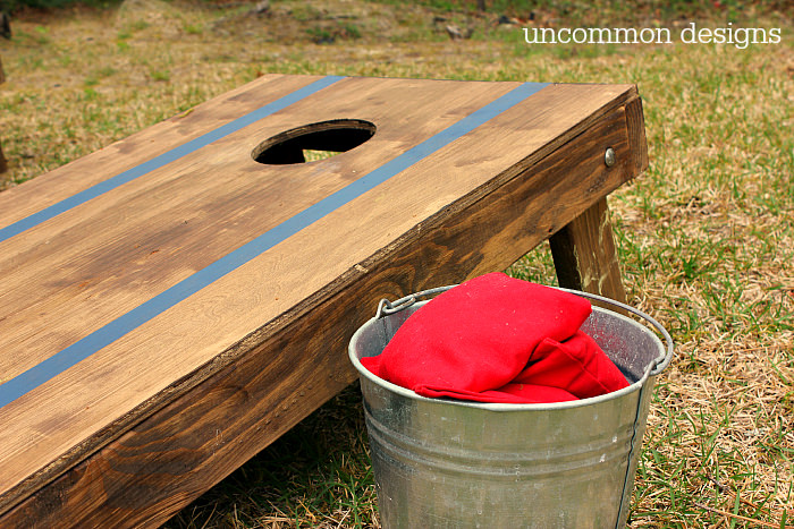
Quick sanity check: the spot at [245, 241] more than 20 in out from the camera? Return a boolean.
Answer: True
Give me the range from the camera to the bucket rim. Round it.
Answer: Close to 32 in.
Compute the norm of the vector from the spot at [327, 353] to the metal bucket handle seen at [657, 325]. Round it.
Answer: Estimated: 11 in.
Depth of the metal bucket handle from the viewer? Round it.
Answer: 35 in.
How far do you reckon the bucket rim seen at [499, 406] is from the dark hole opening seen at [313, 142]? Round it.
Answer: About 29 in apart.
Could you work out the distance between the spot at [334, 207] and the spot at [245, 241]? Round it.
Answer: Best guess: 4 in.
